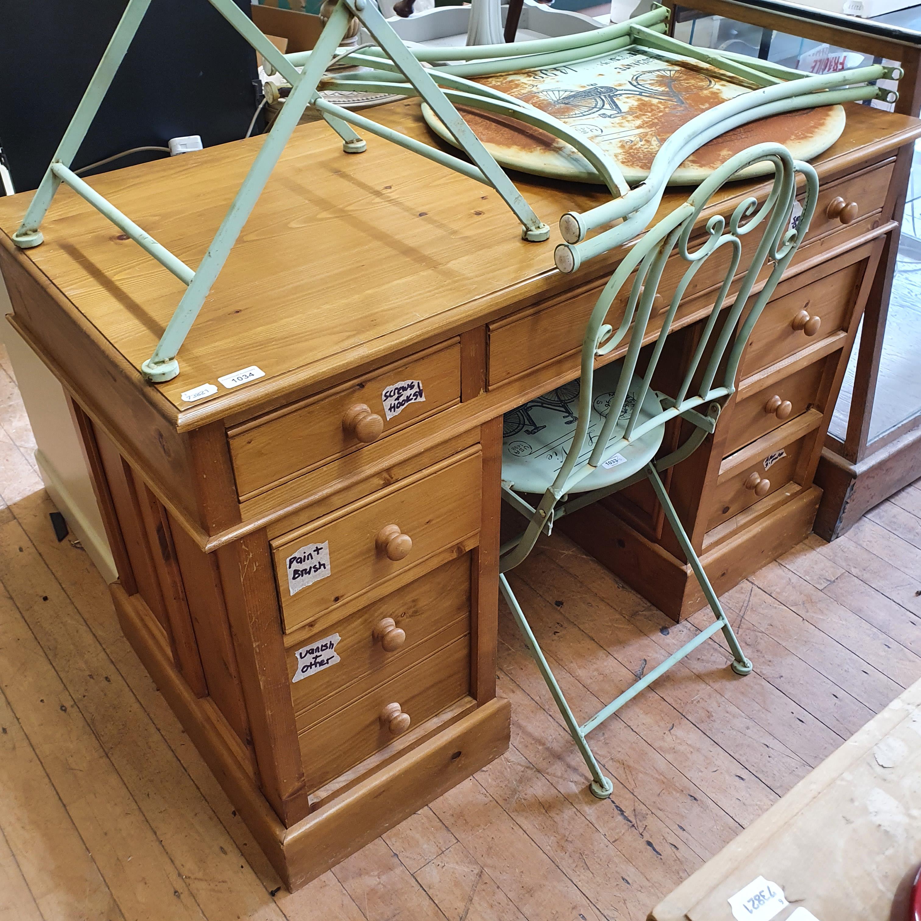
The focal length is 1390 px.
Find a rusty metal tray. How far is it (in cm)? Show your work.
Location: (633, 116)
Edge pixels: (423, 112), (843, 120)
Span in pixels = sqrt((843 - 423)**2 + (120 - 112)**2) = 420 px
True span ~ 57.6 cm
Distance from the camera = focal length * true span / span in pixels = 1390 * 57.6 / 420 = 190.6 cm
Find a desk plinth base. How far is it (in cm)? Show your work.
Location: (339, 811)
Edge pixels: (123, 632), (430, 800)
Span in pixels = sqrt((430 - 123)**2 + (800 - 632)**2) = 350 px
True span ~ 49.9 cm
Distance from the camera = focal length * true span / span in pixels = 1390 * 49.9 / 350 = 198.2 cm
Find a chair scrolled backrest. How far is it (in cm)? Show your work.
Location: (650, 281)
Edge pixels: (553, 494), (791, 157)
Span in pixels = sqrt((791 - 553)**2 + (494 - 157)**2) = 413 px
True span ~ 50.9 cm
Distance from the camera = focal length * true span / span in pixels = 1390 * 50.9 / 413 = 171.3 cm
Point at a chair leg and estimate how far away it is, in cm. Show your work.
Location: (566, 712)
Edge pixels: (499, 576), (606, 797)
Span in pixels = sqrt((606 - 499)**2 + (797 - 576)**2) = 246 px
True span ~ 35.9 cm
Distance from the camera = focal length * true span / span in pixels = 1390 * 35.9 / 246 = 202.8 cm
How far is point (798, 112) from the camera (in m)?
1.94
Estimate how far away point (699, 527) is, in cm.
226.1
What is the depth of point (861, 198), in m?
2.02
